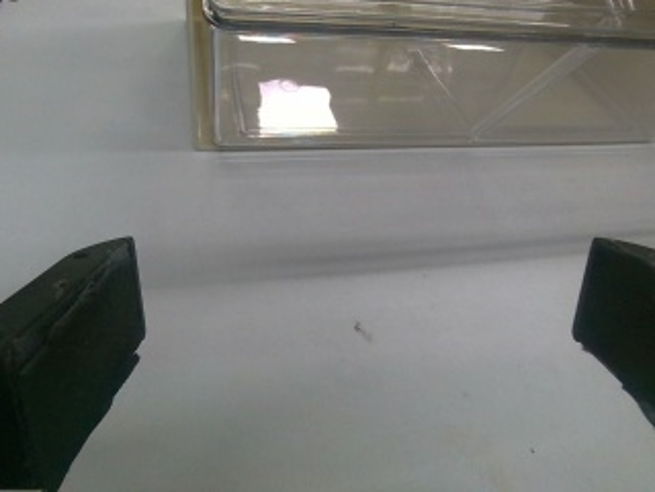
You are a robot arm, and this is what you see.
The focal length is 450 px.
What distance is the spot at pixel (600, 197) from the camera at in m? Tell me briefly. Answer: Looks like 0.224 meters.
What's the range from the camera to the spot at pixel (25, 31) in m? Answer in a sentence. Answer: It's about 0.237 meters away.
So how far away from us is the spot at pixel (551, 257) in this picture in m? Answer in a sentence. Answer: The depth is 0.192 meters.
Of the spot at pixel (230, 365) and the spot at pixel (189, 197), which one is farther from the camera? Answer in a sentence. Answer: It would be the spot at pixel (189, 197).
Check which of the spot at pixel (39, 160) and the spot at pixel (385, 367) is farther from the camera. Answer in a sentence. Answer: The spot at pixel (39, 160) is more distant.
